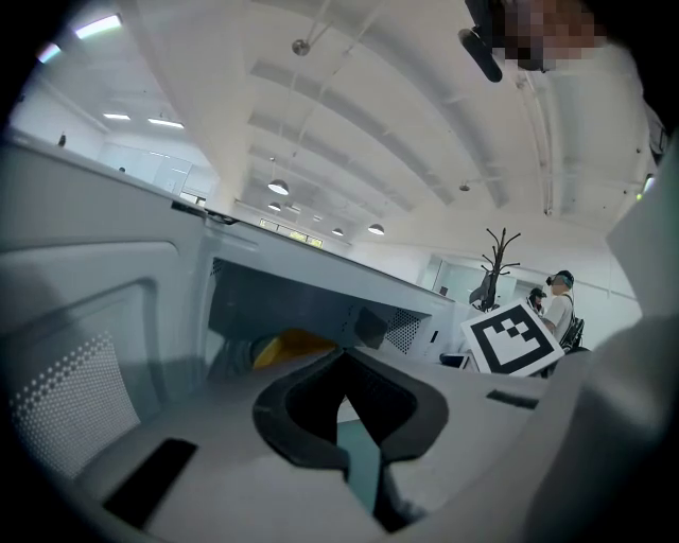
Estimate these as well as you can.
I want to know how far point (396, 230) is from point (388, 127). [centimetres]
Best guess: 339.3 centimetres.
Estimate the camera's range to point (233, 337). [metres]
Close to 0.255 metres.
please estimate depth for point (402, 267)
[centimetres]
Roughly 535.1 centimetres.
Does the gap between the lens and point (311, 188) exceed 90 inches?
Yes.
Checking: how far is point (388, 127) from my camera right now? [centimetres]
It's 245.9 centimetres away.
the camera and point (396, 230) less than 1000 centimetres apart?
Yes.
